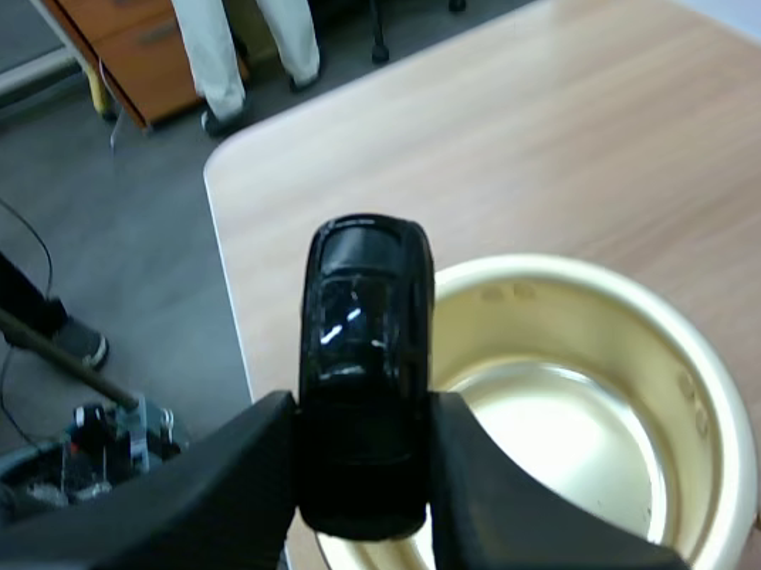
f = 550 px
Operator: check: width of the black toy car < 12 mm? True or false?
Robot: False
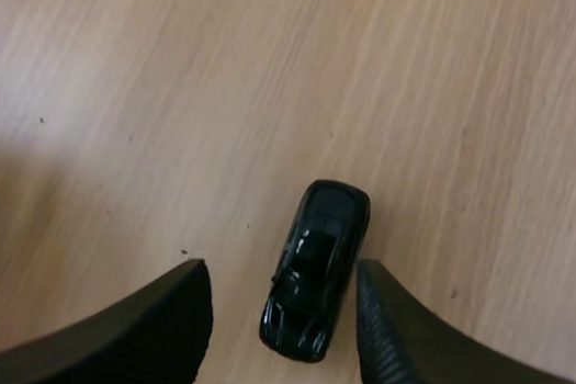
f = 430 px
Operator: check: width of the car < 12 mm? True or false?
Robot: False
